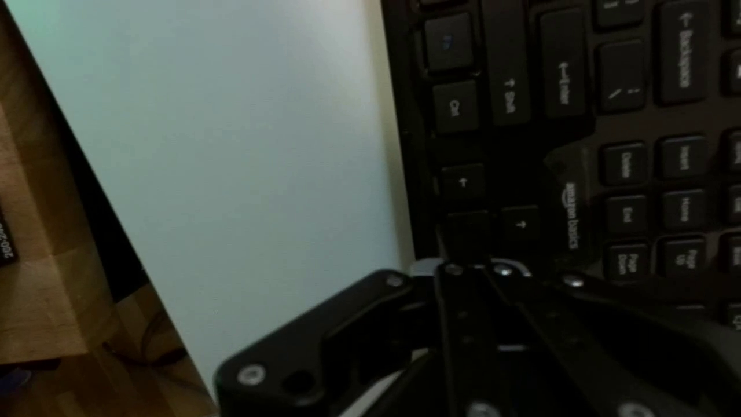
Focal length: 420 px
Question: the arrow key at (521, 224), width
Measure in cm.
Answer: 1.4

